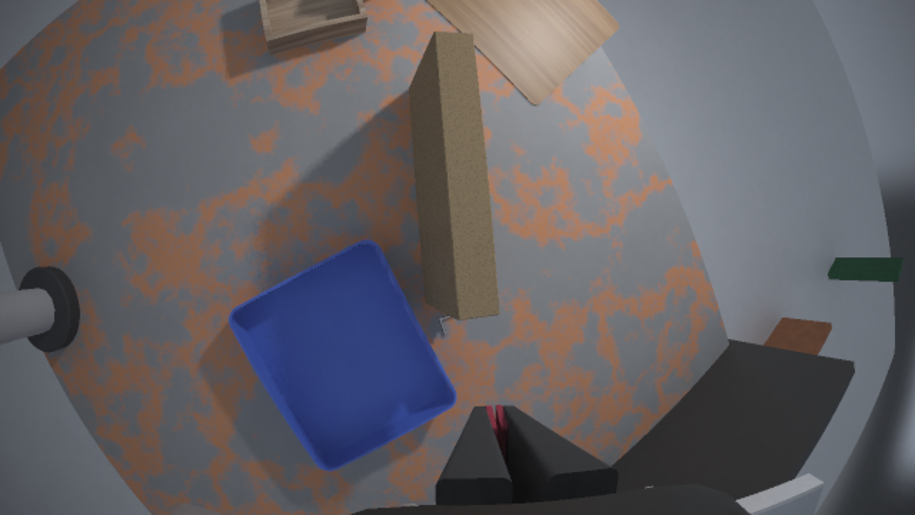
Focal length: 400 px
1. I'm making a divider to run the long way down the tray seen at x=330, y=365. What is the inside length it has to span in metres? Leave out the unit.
0.171
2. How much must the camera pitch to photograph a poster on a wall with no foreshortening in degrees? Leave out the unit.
74
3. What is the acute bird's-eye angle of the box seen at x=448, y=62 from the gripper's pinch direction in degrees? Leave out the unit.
85
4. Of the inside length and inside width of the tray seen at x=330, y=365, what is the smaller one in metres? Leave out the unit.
0.147
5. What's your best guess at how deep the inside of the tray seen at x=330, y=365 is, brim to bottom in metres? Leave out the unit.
0.030
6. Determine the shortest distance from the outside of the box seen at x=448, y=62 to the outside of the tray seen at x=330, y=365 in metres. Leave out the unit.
0.018
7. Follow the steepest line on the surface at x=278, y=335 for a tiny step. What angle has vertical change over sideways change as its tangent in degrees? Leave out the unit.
0
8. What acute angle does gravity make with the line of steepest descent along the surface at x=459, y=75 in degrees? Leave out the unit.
90
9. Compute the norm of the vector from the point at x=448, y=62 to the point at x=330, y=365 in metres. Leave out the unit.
0.286
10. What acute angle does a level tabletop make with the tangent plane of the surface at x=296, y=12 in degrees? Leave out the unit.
0
